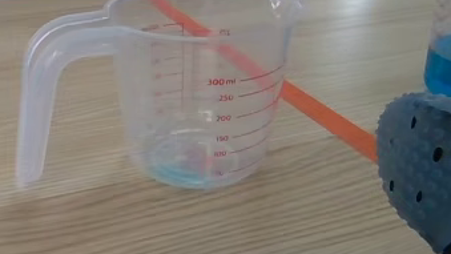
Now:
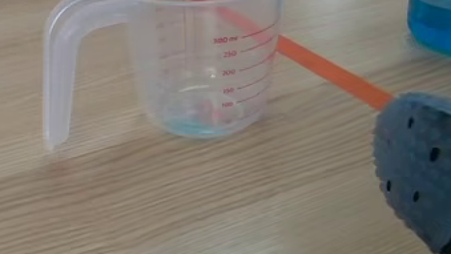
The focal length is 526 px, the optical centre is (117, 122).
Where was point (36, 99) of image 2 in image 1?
[16, 128]
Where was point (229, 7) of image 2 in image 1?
[228, 46]
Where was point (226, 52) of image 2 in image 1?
[223, 95]
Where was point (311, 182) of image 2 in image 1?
[308, 251]
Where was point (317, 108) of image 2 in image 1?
[320, 165]
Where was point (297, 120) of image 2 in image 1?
[297, 176]
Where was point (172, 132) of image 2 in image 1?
[157, 179]
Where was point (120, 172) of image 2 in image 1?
[94, 219]
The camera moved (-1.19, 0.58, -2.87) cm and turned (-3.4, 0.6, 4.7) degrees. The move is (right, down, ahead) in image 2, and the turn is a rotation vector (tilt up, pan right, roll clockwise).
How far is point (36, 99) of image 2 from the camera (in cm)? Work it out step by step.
In image 1: (16, 128)
Lens distortion: small
With the camera's turn undone = (16, 128) rotated by (3.4, -0.6, -4.7) degrees = (10, 105)
Disparity in x = 10 − 36 = -26 px
Pixels from centre = 10 − 117 = -107 px
Depth = (focal length × move right − pixels from centre × move ahead) / disparity = (526 × (-1.19) − (-107) × (-2.87)) / (-26) = (-625.94 − 307.09) / (-26) = -933.03 / (-26) = 35.9 cm
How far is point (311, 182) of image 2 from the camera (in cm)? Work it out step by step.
In image 1: (308, 251)
Lens distortion: small
With the camera's turn undone = (308, 251) rotated by (3.4, -0.6, -4.7) degrees = (308, 202)
Disparity in y = 202 − 182 = 20 px
Pixels from centre = 202 − 122 = 80 px
Depth = (focal length × move down − pixels from centre × move ahead) / disparity = (526 × 0.58 − 80 × (-2.87)) / 20 = (305.08 − (-229.6)) / 20 = 534.68 / 20 = 26.7 cm
